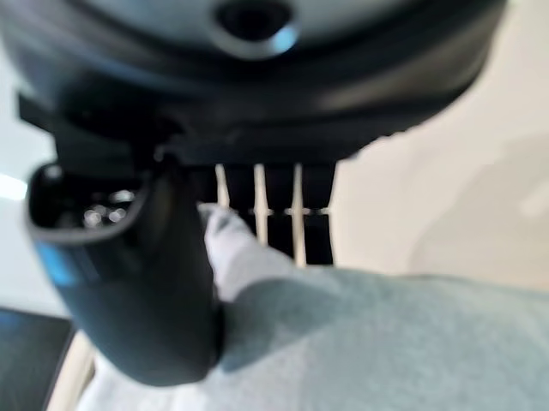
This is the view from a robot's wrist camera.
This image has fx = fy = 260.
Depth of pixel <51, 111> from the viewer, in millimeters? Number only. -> 53
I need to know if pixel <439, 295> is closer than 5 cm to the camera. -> No
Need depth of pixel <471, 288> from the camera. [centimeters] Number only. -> 11.0
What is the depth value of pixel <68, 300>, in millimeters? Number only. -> 63
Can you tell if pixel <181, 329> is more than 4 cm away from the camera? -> Yes
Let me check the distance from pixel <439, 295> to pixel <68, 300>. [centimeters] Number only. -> 13.0
